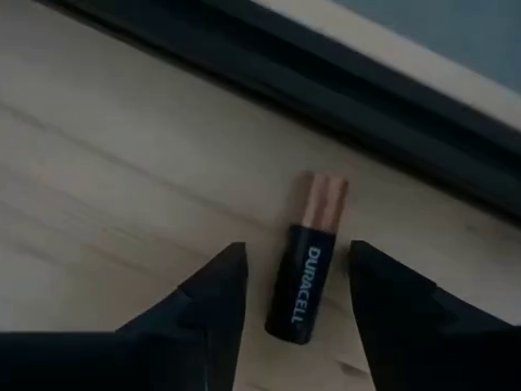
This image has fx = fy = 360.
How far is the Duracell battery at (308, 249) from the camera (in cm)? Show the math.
Actual size ≈ 5.0 cm
Opposite edges: (285, 340), (328, 175)
Apparent size = √((328 − 285)² + (340 − 175)²) = 171 px
Distance from the camera = focal length × actual size ÷ apparent size = 360 × 5.0 ÷ 171 = 10.5 cm
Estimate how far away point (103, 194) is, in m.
0.11
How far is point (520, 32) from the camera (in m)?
0.12
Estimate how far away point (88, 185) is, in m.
0.11
